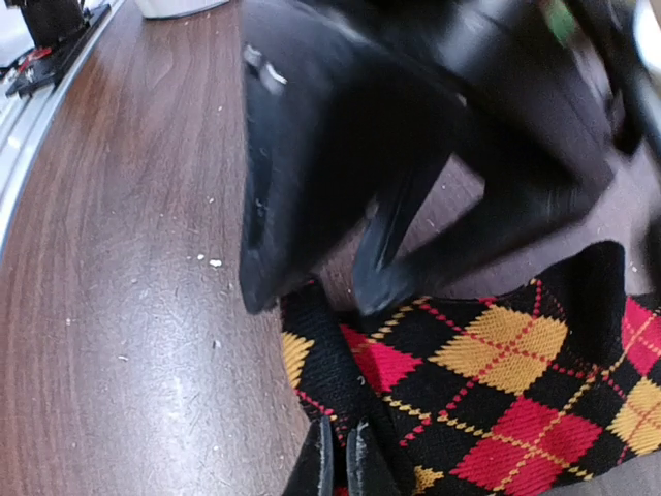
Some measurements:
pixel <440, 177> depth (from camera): 6.2 inches
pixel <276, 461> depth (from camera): 3.7 inches
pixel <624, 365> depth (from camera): 3.8 inches
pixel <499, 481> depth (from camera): 3.3 inches
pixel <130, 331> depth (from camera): 4.5 inches
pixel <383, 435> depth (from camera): 3.5 inches
